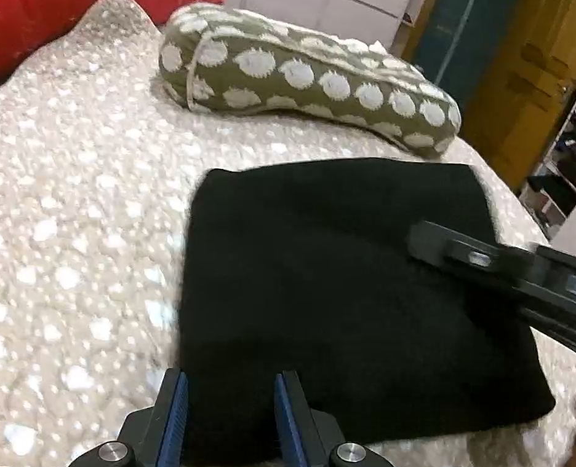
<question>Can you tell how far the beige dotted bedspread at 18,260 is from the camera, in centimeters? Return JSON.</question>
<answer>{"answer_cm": 18.0}</answer>
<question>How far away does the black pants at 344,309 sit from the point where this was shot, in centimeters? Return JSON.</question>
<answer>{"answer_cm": 16.3}</answer>
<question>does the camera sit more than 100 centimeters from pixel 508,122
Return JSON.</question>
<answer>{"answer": true}</answer>
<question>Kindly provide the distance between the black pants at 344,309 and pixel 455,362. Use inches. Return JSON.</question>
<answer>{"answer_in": 2.5}</answer>
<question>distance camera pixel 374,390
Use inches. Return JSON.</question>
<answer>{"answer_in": 6.0}</answer>
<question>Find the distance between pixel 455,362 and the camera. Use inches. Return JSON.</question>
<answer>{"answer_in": 6.4}</answer>
